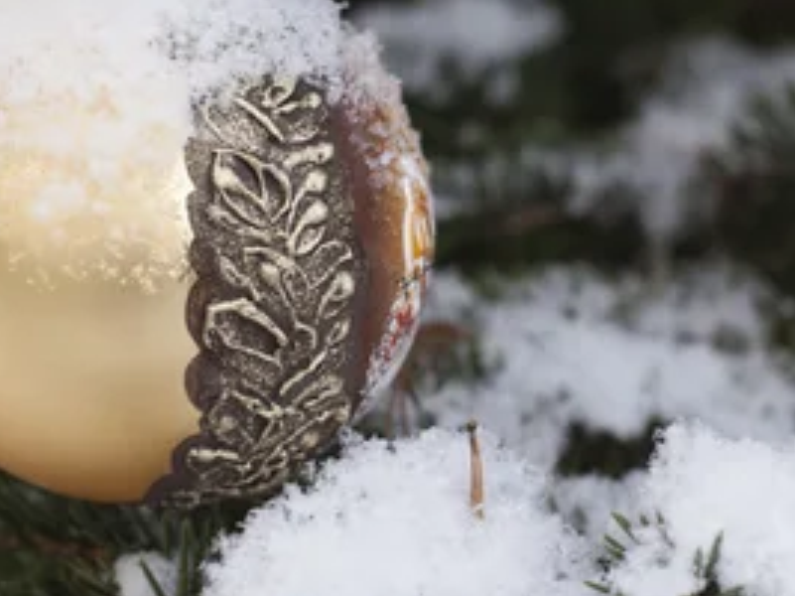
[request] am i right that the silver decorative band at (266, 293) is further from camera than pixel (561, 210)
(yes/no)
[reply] no
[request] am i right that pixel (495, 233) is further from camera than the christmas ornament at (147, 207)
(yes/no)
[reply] yes
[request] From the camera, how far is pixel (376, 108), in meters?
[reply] Its depth is about 0.368 m.
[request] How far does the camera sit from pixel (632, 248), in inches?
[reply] Close to 20.4 in.
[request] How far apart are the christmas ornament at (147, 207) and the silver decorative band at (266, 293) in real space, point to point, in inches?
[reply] Straight line: 0.8 in.
